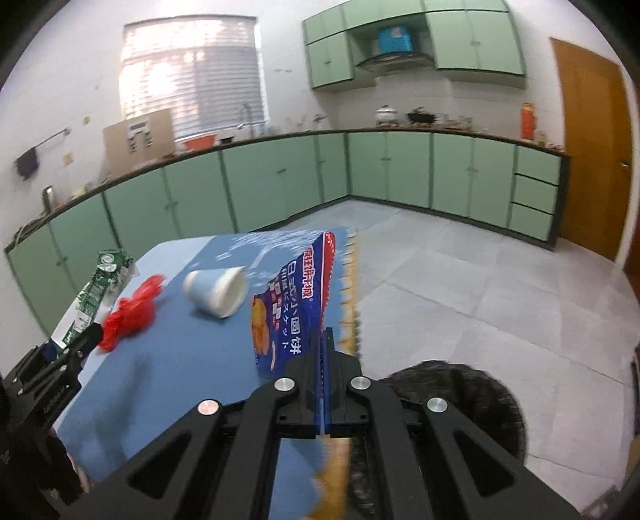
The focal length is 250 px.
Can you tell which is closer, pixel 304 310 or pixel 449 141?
pixel 304 310

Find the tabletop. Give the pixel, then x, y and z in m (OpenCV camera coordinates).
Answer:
[168,360], at (-0.186, 0.108, 0.245)

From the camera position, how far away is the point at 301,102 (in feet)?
7.713

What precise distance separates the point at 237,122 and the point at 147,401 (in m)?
2.474

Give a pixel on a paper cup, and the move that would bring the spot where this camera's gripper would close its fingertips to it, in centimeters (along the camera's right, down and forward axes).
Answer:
(216, 292), offset (-13.6, -1.1, 16.9)

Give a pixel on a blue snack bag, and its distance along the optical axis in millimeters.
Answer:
[290, 316], 139 millimeters

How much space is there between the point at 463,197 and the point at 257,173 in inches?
67.14

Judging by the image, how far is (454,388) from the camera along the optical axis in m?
0.395

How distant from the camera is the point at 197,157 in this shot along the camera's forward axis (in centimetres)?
139.6

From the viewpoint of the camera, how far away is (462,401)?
38.7cm

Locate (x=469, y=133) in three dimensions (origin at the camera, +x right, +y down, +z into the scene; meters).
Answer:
(1.172, -1.097, 1.436)

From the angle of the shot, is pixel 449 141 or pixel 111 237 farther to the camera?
pixel 449 141

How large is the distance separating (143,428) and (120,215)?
1.557 m

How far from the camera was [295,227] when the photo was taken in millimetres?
2039

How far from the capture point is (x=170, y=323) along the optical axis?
12.13 inches

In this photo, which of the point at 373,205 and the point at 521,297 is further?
the point at 373,205

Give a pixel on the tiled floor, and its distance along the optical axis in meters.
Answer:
(480, 288), 1.080 meters

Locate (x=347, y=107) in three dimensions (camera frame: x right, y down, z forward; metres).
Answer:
(0.343, -2.117, 2.614)

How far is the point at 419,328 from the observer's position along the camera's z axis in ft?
3.047

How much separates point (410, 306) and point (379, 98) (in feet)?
8.227

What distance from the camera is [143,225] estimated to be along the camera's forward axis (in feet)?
4.207
